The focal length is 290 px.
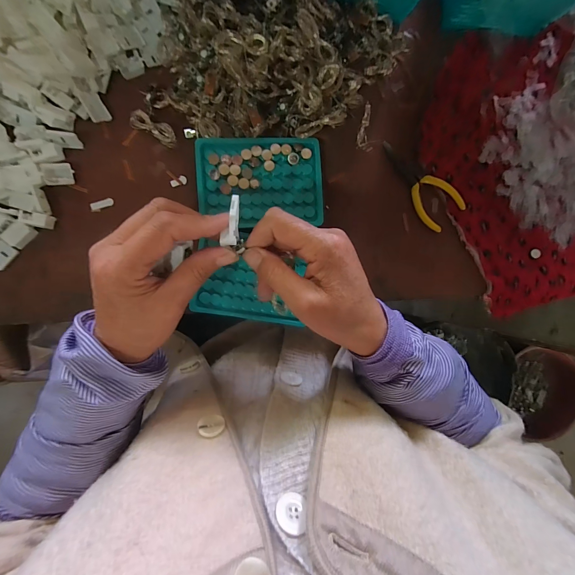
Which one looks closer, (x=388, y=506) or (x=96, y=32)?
(x=388, y=506)

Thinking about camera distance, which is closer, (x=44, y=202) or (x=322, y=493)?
(x=322, y=493)

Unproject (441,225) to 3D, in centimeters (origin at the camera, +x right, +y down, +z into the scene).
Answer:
(19.0, -7.6, 35.4)

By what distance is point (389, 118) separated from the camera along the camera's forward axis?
34.4 centimetres

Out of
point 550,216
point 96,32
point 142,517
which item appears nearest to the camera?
point 142,517

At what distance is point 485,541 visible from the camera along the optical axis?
181 mm

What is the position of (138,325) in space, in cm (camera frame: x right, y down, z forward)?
(-10.6, 2.7, 20.4)

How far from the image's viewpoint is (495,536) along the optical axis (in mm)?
182

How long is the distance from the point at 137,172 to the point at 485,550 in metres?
0.430

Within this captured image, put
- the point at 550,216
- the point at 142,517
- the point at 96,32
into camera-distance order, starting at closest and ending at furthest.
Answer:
the point at 142,517, the point at 96,32, the point at 550,216

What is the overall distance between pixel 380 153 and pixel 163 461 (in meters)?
0.379

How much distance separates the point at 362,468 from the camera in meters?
0.210

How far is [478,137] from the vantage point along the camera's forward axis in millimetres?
352

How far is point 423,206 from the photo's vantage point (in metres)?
0.352

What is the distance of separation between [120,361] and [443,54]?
0.480 metres

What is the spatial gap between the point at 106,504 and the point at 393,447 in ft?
0.682

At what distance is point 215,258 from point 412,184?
0.871ft

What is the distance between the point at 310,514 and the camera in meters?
0.187

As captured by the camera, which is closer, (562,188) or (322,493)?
(322,493)

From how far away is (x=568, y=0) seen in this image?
1.051 ft

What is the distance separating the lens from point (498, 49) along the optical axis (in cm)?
35.4

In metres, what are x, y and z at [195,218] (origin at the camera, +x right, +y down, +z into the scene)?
(-0.063, -0.047, 0.198)

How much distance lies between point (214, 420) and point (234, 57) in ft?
1.114
